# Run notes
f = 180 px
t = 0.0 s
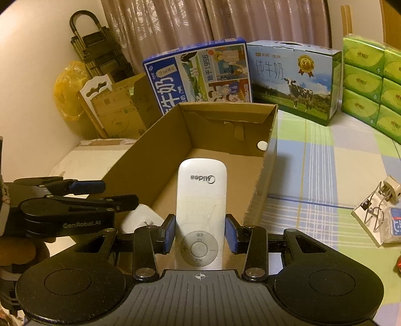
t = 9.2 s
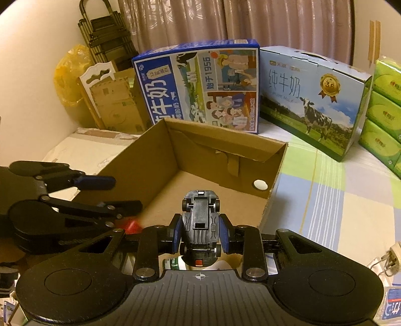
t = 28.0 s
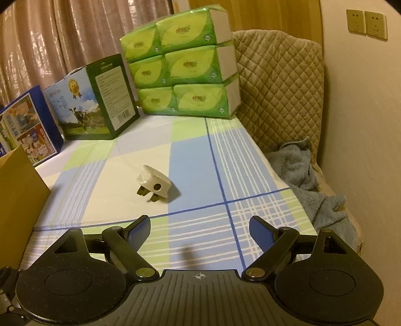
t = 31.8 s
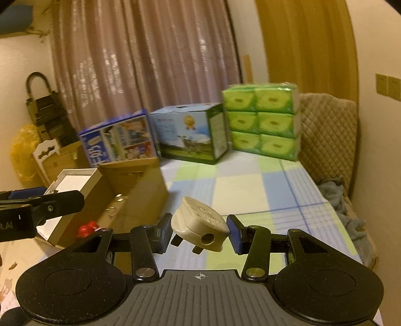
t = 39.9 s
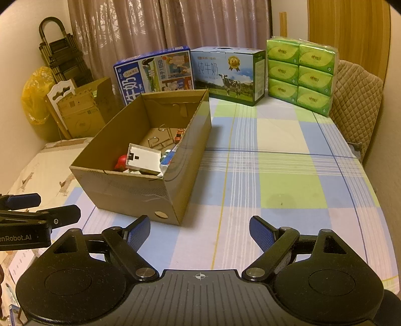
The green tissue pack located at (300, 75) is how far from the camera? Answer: roughly 20.8 inches
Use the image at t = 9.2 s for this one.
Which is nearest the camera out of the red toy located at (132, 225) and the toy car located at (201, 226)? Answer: the toy car
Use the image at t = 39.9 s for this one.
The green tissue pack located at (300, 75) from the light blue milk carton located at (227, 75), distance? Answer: roughly 10.5 inches
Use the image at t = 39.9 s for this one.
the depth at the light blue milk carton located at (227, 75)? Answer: roughly 23.8 inches
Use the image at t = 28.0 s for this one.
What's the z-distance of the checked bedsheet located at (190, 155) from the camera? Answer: roughly 12.7 inches
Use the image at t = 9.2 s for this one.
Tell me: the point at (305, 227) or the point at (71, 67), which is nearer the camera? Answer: the point at (305, 227)
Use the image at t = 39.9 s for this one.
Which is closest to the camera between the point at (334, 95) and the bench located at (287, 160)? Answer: the bench located at (287, 160)
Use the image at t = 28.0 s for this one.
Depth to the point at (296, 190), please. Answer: roughly 17.8 inches
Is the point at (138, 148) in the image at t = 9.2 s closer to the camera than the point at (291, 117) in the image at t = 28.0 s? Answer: yes
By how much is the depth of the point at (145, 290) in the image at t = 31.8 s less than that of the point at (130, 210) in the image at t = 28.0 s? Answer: 7.9 inches
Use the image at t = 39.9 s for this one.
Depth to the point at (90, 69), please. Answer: roughly 61.1 inches
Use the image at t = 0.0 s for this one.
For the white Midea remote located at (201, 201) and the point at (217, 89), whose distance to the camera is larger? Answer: the point at (217, 89)
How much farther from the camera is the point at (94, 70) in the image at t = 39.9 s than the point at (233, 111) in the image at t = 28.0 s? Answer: 45.1 inches
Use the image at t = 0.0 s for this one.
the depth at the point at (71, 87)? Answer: roughly 41.3 inches
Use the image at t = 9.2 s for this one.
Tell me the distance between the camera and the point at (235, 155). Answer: roughly 11.0 inches
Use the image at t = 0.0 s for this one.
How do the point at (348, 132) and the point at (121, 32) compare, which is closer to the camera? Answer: the point at (348, 132)
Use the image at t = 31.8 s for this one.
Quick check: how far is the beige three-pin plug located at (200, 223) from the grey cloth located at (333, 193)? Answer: roughly 33.5 inches
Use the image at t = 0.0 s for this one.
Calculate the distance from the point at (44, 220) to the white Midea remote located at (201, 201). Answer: roughly 4.8 inches
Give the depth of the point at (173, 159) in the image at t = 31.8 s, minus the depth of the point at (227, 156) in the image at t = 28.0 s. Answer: 18.3 inches
